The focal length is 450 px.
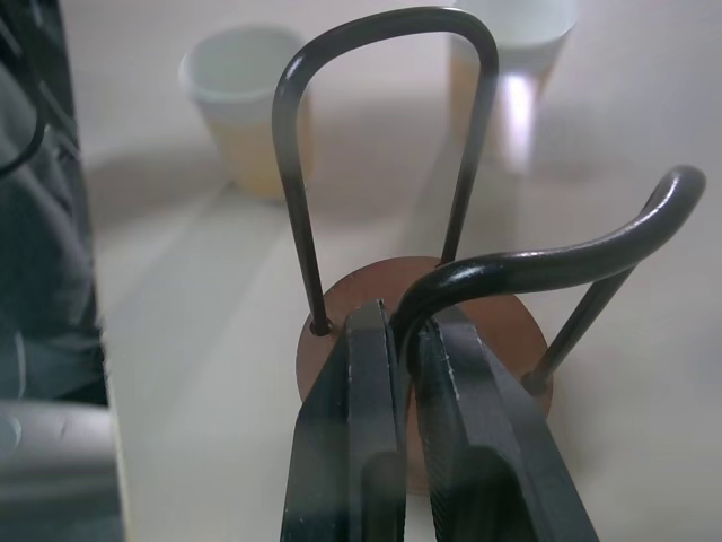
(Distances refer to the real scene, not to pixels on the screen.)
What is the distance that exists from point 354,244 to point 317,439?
8.35 inches

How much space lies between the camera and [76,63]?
393 mm

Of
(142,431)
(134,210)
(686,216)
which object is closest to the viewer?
(686,216)

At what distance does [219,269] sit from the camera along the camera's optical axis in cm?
26.8

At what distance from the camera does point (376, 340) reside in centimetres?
7.5

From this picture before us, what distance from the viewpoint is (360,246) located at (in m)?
0.270

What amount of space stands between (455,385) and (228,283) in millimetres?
215

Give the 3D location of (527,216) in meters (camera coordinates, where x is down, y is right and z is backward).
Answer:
(-0.034, 0.107, -0.275)

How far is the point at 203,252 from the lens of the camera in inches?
10.81

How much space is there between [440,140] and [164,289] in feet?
0.689

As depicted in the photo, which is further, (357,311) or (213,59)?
(213,59)

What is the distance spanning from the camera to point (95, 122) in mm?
348

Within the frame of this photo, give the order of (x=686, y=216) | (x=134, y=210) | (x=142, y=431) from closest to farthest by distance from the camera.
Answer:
(x=686, y=216), (x=142, y=431), (x=134, y=210)

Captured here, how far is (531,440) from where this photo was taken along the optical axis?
0.061 metres

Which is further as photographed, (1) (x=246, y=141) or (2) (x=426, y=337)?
(1) (x=246, y=141)

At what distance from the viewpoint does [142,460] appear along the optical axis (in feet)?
0.688

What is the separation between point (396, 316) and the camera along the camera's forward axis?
80 mm

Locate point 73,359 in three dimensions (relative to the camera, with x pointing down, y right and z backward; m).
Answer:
(0.179, -0.568, -0.889)

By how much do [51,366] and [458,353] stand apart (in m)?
1.012

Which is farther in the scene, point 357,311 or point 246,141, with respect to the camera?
point 246,141

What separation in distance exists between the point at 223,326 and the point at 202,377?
1.18 inches

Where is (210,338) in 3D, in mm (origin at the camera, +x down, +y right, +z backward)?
(37, -79, -242)

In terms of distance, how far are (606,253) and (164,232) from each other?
27.2 cm
